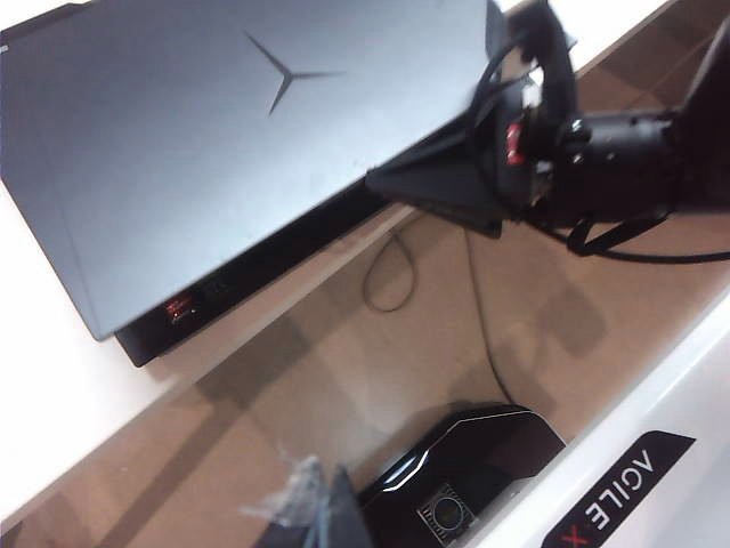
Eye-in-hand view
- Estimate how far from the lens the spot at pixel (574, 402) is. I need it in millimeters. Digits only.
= 1112
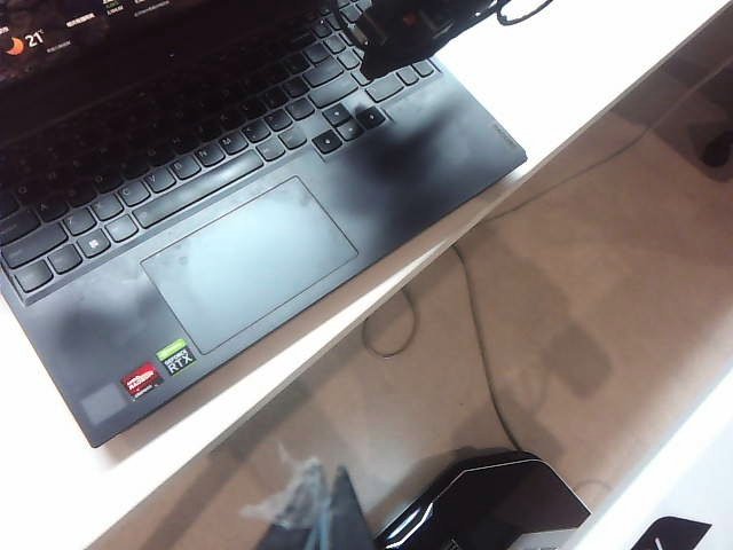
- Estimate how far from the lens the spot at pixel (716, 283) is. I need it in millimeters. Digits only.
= 1268
